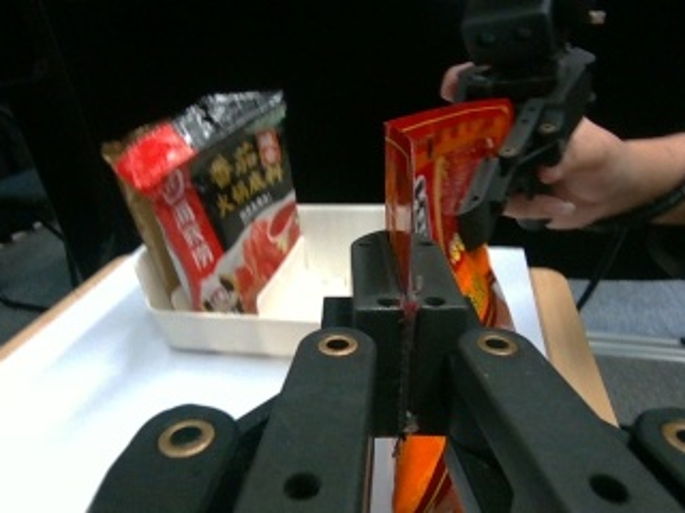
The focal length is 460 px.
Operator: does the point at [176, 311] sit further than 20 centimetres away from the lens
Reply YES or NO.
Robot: YES
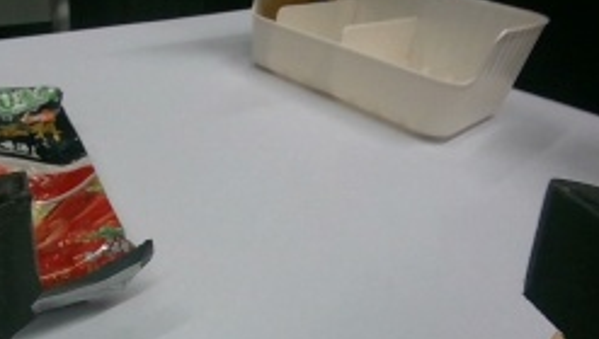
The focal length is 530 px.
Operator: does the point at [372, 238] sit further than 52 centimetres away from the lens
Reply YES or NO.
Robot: NO
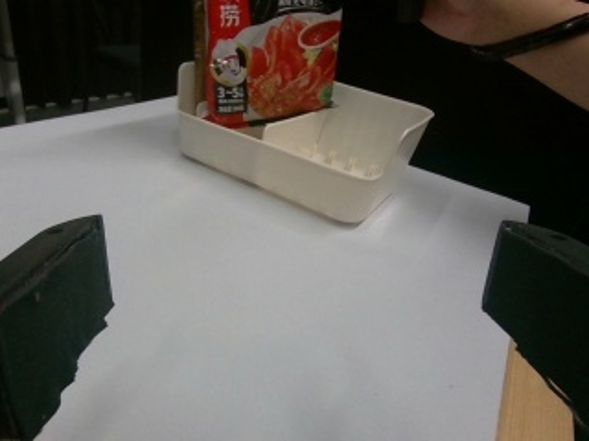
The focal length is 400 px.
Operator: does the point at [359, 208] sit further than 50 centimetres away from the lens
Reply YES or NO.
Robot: NO
